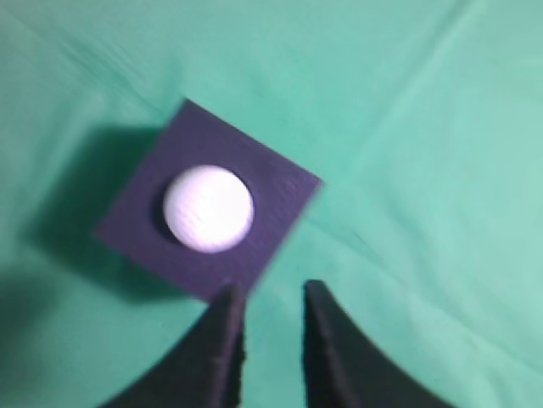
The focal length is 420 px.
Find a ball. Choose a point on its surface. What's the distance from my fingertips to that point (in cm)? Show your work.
Where the fingertips would meet: pixel (269, 276), depth ≈ 12.1 cm
Ball: pixel (208, 208), depth ≈ 20.1 cm
Ahead = object depth - fingertip depth = 20.1 - 12.1 = 8.0 cm
Right of the fingertips ≈ -3.0 cm
Down from the fingertips ≈ -1.6 cm
Total distance = √(ahead² + right² + down²) = √(8.0² + (-3.0)² + (-1.6)²) = 8.7 cm
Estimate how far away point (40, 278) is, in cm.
29.5
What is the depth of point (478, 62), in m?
0.297
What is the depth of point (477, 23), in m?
0.299
